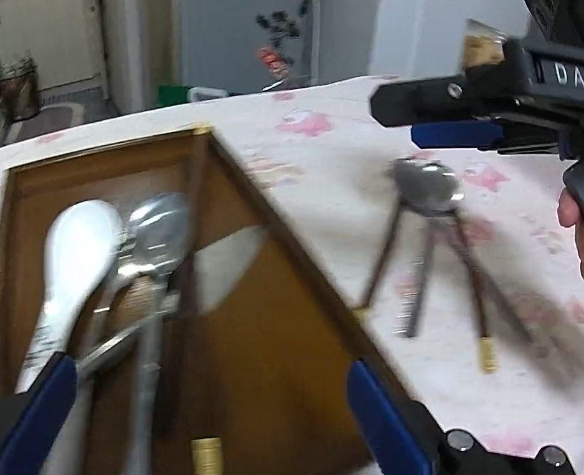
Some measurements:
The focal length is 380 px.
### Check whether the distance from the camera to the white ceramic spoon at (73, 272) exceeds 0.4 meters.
nope

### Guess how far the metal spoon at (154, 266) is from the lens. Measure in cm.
20.0

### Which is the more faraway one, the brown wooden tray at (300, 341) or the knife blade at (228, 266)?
knife blade

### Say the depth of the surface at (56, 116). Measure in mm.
1604

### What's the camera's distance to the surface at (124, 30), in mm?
1138

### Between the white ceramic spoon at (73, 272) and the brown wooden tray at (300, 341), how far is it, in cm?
12.7

